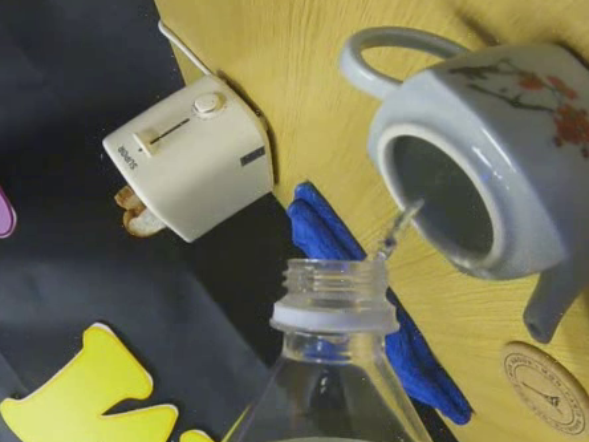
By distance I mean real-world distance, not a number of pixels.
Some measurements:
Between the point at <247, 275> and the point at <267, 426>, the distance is 499 mm.
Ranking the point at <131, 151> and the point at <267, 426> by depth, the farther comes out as the point at <131, 151>.
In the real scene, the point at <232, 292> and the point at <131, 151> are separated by 277 mm, point to point.
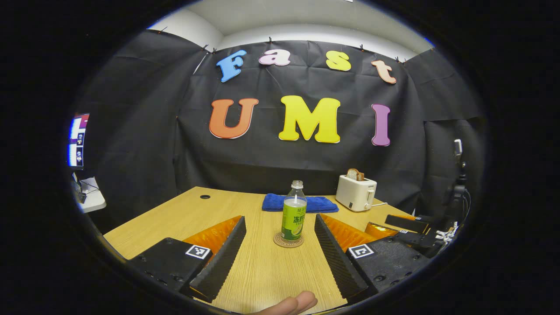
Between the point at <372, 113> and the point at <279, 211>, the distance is 780 mm.
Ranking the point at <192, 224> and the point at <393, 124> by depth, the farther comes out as the point at <393, 124>.
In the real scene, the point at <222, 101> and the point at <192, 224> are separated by 718 mm, point to point.
